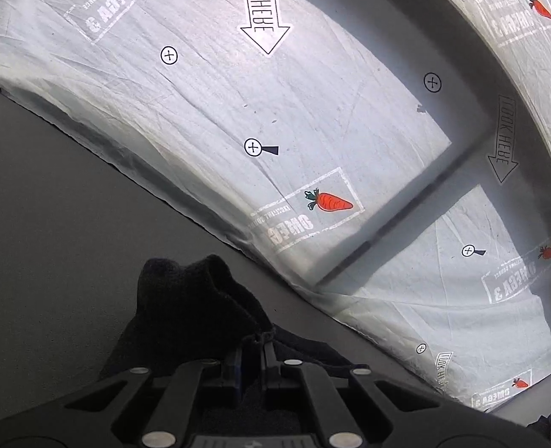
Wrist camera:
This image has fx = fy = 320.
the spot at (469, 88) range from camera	37.5 centimetres.
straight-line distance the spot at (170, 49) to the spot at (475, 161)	48.4 centimetres.
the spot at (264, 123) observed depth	44.7 centimetres.
